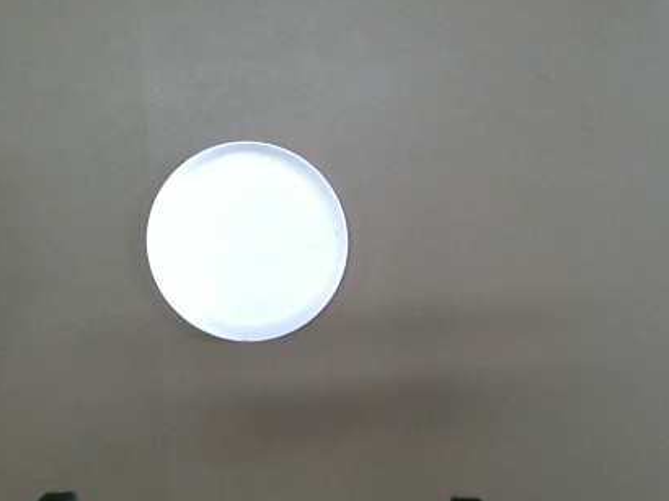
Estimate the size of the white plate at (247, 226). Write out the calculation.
Physical size ≈ 18.5 cm
Edges: (147, 241), (346, 241)
Size in the image = 346 - 147 = 199 px
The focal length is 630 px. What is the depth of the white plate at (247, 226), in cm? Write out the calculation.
Distance from the camera = focal length * physical size / size in the image = 630 * 18.5 / 199 = 58.6 cm
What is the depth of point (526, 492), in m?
0.645
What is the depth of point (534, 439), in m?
0.636
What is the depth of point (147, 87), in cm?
57.7
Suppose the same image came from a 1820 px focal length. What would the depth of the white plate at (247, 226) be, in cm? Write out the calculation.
Distance from the camera = focal length * physical size / size in the image = 1820 * 18.5 / 199 = 169.2 cm
